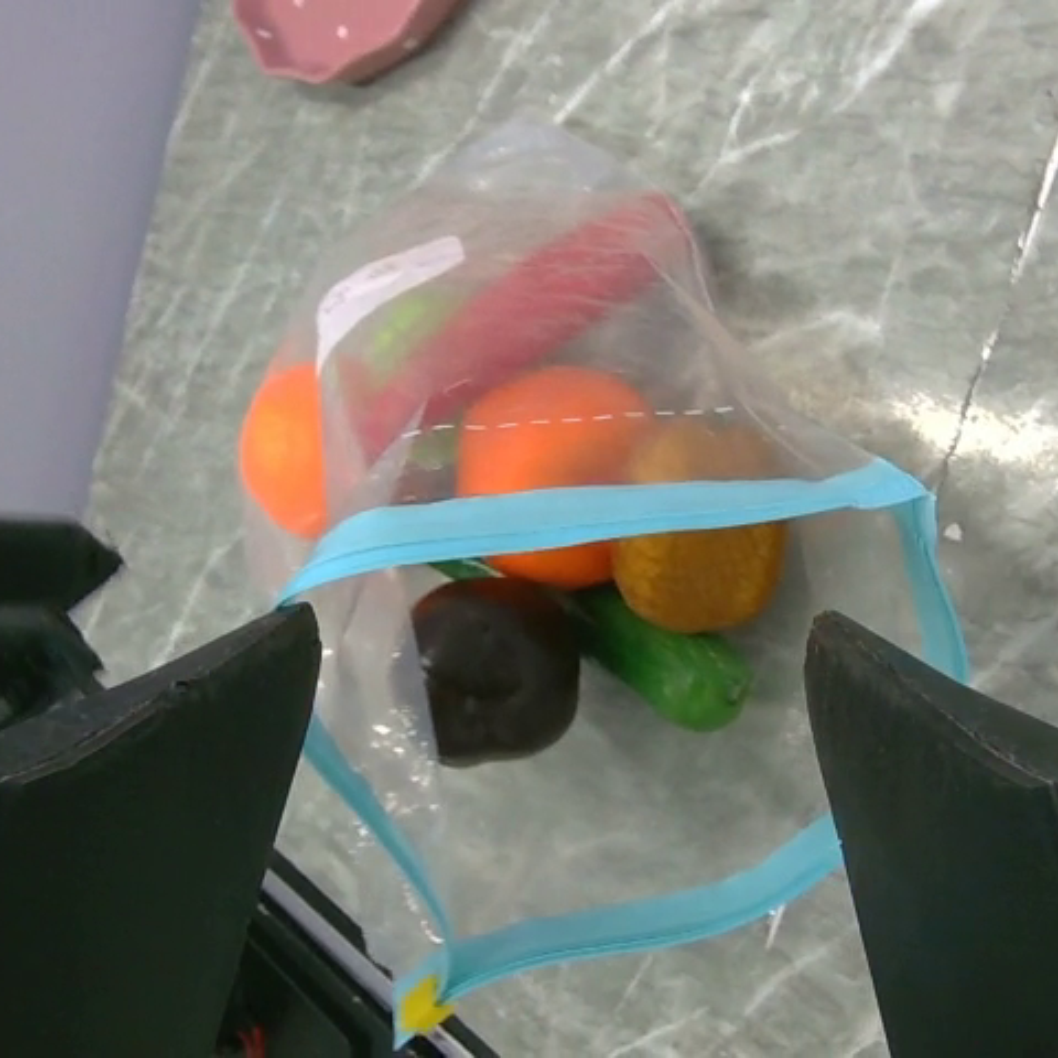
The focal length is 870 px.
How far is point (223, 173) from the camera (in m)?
0.497
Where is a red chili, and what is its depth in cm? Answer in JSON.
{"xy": [527, 309], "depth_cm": 27.8}
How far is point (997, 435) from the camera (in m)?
0.254
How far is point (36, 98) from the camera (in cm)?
50.3
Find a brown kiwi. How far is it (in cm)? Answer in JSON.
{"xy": [702, 563], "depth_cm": 24.6}
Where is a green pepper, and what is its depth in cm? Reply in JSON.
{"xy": [668, 668], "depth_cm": 26.7}
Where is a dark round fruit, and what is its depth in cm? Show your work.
Location: (497, 668)
Edge pixels: (485, 578), (519, 756)
Apparent size = sqrt((519 - 485)^2 + (756 - 578)^2) = 181 px
Real size: about 5.7 cm
Depth = focal length * real size / apparent size = 870 * 5.7 / 181 = 27.4 cm
